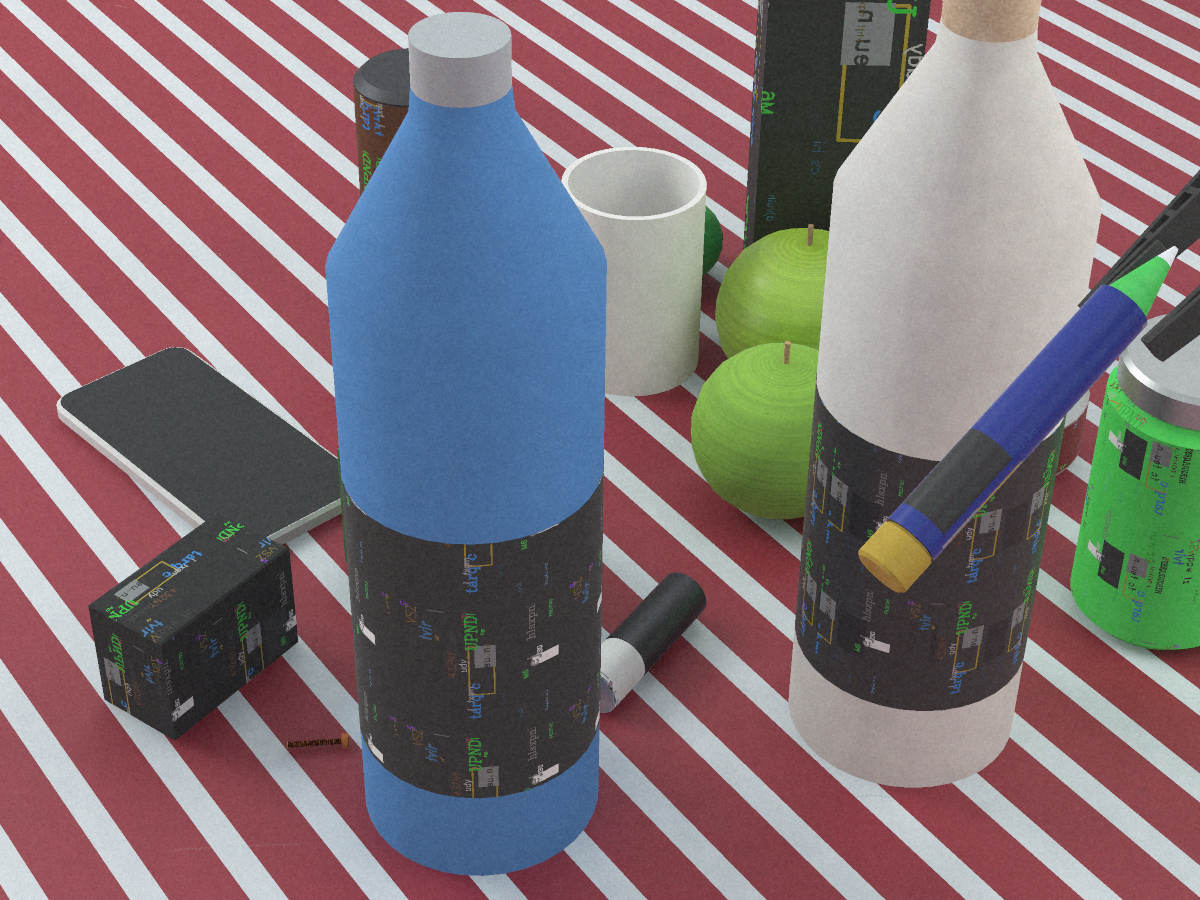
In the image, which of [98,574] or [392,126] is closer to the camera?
[98,574]

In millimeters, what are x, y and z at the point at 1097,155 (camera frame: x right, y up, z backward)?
(278, 164, -1213)

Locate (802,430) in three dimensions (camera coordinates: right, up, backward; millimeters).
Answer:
(84, 8, -903)

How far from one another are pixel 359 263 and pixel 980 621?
0.27m

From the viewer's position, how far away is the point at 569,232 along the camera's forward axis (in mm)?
660

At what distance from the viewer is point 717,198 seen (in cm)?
117.0

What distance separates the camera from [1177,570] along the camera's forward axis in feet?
2.80

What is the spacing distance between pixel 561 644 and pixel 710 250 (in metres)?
0.39

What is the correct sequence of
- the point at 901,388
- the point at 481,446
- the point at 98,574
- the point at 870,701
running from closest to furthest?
the point at 481,446, the point at 901,388, the point at 870,701, the point at 98,574

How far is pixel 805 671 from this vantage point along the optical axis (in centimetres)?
82.4

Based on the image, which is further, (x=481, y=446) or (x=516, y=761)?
(x=516, y=761)

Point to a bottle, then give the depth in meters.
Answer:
(472, 470), 0.673 meters

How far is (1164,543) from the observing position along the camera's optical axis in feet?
2.78

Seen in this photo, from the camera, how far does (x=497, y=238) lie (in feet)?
2.10

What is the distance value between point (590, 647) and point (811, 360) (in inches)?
8.75

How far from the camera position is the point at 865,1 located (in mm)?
961

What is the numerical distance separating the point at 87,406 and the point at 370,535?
13.23 inches

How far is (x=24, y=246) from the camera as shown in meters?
1.12
